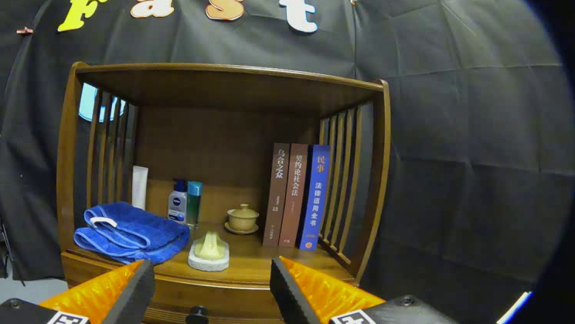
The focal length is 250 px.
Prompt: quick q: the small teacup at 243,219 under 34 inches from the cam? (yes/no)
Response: yes

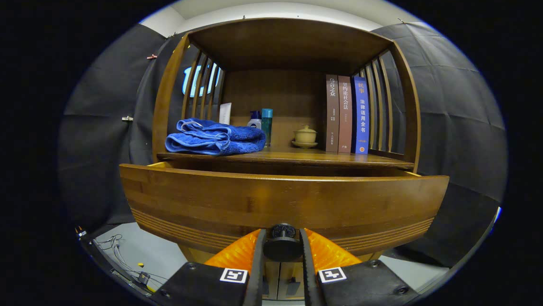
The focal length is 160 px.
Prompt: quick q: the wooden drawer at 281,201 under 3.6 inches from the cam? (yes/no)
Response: no

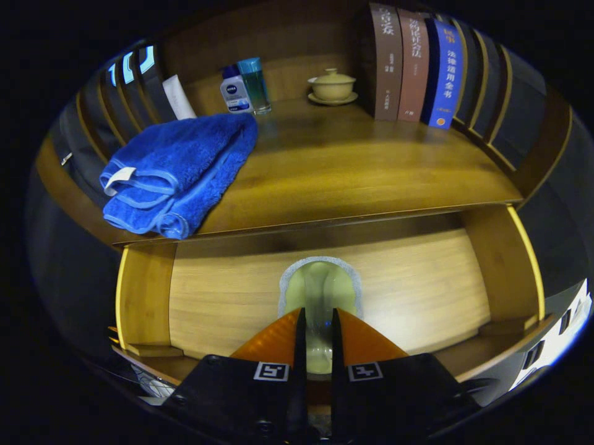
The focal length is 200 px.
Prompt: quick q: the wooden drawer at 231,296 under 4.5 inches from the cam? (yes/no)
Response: no

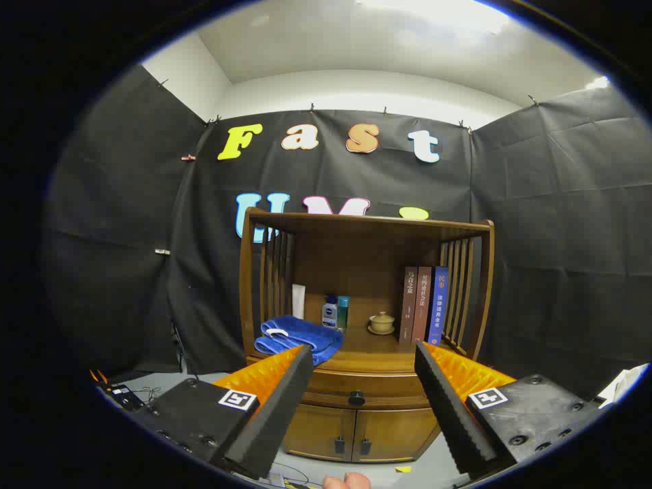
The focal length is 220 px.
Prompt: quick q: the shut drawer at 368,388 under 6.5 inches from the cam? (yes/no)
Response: no

